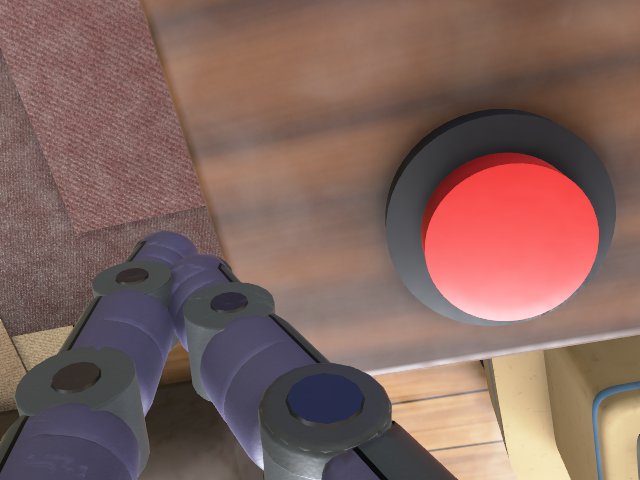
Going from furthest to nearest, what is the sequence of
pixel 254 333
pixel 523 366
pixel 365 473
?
pixel 523 366, pixel 254 333, pixel 365 473

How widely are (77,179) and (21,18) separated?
0.30m

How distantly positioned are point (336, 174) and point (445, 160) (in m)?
0.06

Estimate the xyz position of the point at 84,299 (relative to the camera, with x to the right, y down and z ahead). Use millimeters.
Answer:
(-503, 127, 1219)

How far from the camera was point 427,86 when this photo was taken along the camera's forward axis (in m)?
0.28

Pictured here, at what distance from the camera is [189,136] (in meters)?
0.30

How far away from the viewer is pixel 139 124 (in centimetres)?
106.4

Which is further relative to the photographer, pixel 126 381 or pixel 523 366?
pixel 523 366

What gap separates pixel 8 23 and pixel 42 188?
307 millimetres

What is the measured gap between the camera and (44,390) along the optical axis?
86 mm

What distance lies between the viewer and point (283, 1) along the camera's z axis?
27.0cm

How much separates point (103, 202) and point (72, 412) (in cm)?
112.0

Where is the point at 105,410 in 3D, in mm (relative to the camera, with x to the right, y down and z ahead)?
(-32, 25, 84)

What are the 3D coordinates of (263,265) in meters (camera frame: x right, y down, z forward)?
(-0.032, 0.014, 0.319)

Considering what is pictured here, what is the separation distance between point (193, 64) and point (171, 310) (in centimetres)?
19.7

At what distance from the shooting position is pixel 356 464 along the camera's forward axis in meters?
0.07

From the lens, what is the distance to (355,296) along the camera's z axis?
0.32m

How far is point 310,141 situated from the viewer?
0.29 meters

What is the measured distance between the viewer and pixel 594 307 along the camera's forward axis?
311 millimetres

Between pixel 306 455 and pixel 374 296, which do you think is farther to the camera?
pixel 374 296

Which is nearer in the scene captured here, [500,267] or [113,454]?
[113,454]

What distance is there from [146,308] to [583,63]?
0.796 feet

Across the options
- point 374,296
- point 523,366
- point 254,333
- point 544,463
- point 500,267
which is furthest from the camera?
point 544,463
